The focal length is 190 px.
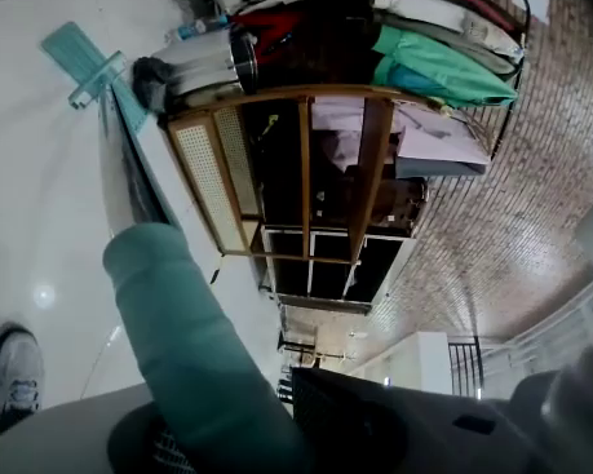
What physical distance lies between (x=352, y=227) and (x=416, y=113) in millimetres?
662

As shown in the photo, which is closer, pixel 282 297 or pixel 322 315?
pixel 282 297

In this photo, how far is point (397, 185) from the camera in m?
0.950

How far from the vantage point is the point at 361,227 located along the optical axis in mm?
737

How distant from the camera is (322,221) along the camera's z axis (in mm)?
1111

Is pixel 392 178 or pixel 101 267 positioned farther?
pixel 392 178

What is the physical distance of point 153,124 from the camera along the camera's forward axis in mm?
469

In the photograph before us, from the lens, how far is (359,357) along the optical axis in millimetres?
4283

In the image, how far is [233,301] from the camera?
1.190 meters

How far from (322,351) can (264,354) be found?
2.501m

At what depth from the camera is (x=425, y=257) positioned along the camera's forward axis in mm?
1801

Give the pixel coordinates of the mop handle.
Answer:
(187,354)

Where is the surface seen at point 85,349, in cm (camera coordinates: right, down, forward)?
(-48.9, 25.0, 24.5)

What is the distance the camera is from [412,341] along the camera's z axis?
299.6cm

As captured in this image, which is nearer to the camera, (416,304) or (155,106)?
(155,106)

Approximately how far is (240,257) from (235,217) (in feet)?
1.864

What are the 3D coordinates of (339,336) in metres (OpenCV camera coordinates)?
(0.868, 1.865, 3.433)

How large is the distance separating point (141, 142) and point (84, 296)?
1.462 ft
